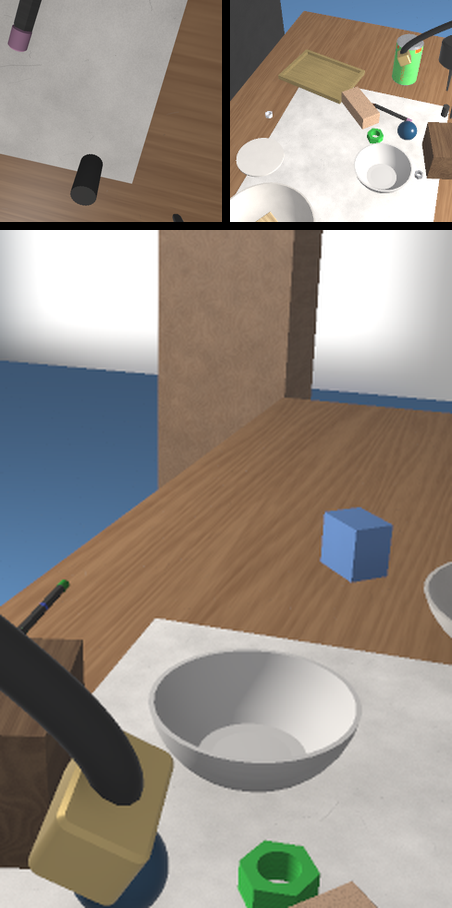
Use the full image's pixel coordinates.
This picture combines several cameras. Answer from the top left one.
**Relative to the gripper, how far over to the left or right is the cap seen at <87, 180>?**
0.008 m right

**how far till the fingertips are even with the cap seen at <87, 180>**
approx. 0.016 m

**Relative to the claw's center line in the wrist camera, how far up or down is the cap seen at <87, 180>?**
0.010 m up

